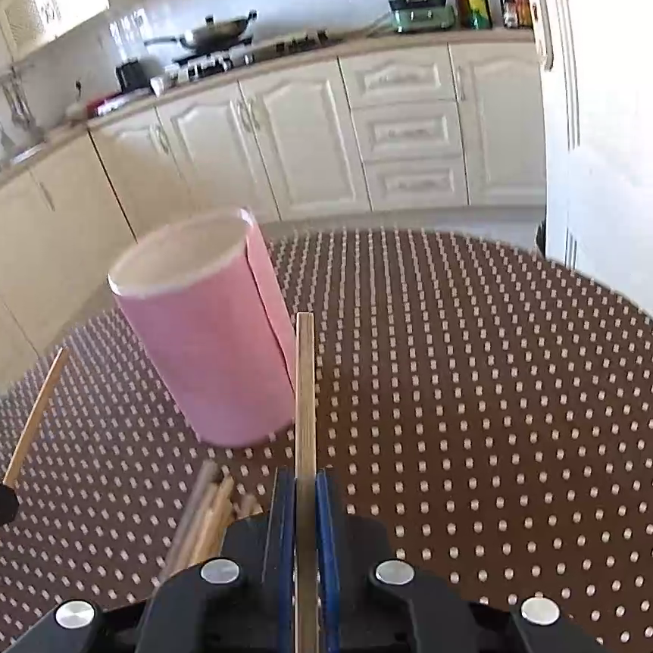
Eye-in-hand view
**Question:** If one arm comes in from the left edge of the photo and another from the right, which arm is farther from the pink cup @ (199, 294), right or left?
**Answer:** right

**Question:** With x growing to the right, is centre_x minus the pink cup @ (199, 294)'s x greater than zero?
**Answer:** yes

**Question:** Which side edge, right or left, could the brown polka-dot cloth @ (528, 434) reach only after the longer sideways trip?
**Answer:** left

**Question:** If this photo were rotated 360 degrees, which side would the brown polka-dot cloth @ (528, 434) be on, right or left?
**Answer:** right

